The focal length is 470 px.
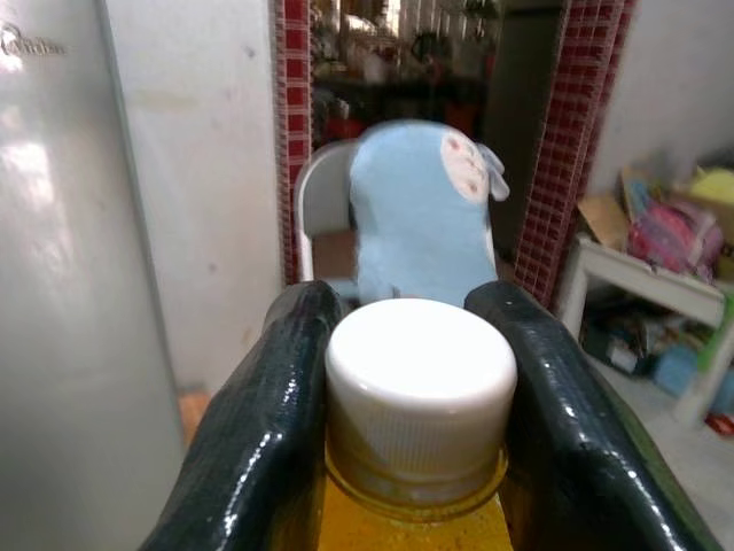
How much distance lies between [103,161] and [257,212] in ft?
1.907

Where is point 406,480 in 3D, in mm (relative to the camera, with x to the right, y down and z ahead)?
(6, 29, 65)

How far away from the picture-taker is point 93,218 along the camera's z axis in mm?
454

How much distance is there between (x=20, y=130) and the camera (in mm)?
398

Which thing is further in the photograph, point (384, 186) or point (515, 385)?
point (384, 186)

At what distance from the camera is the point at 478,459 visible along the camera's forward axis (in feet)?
0.212

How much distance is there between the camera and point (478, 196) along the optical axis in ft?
3.216

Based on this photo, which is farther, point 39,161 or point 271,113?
point 271,113

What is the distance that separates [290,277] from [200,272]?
19.8cm

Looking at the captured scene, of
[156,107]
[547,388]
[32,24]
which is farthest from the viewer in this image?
[156,107]

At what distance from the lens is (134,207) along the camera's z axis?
47.1 cm

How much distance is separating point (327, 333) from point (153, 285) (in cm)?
49.6

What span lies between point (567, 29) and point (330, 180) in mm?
957

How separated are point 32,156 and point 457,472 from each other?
48.0 centimetres

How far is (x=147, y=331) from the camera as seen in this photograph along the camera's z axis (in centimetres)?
52.5

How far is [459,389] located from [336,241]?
3.105 feet

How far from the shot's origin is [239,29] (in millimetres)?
878

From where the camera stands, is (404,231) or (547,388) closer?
(547,388)

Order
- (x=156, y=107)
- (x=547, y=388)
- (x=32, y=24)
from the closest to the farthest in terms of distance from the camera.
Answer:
(x=547, y=388)
(x=32, y=24)
(x=156, y=107)

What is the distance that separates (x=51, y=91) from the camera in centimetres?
39.8

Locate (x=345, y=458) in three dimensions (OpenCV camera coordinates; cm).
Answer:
(-0.3, 2.7, 6.7)

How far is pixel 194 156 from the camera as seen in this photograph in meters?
0.924

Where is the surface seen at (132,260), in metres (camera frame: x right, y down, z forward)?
(-0.246, -0.012, 0.489)
